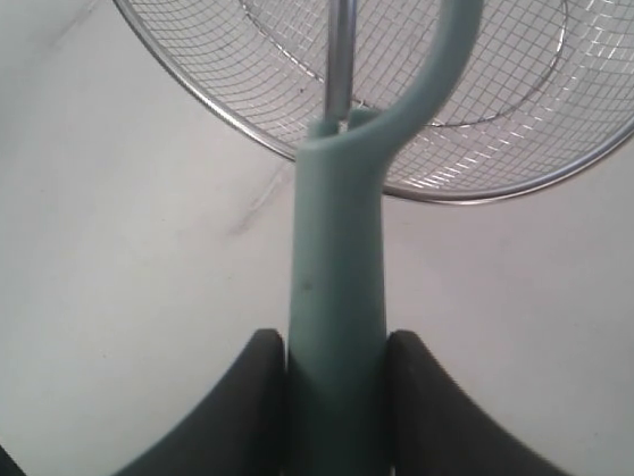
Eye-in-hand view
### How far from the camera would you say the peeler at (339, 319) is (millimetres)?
Depth: 104 mm.

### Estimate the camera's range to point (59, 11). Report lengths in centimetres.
It's about 36.9 cm away.

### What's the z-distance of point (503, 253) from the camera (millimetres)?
About 288 mm.

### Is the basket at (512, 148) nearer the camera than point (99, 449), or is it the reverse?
Should be the basket at (512, 148).

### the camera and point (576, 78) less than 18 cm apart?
nope

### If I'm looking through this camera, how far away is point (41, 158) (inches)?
Around 14.6 in.

